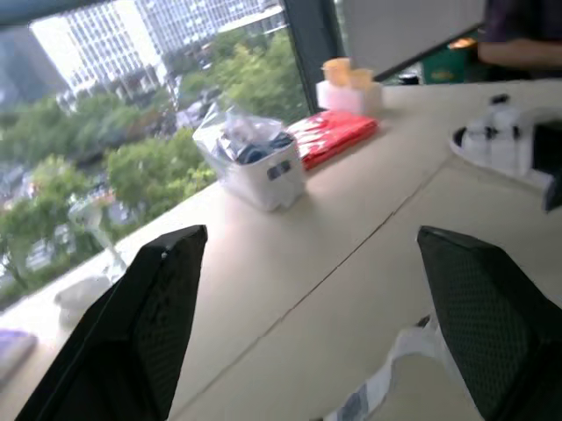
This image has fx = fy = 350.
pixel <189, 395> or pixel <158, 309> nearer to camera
Pixel <158, 309>.
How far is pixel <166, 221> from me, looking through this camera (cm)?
61cm.
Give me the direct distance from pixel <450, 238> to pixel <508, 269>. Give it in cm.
2cm.
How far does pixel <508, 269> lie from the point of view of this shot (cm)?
7cm.
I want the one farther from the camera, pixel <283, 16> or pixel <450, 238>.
Pixel <283, 16>.
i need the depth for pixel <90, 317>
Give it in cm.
6cm.
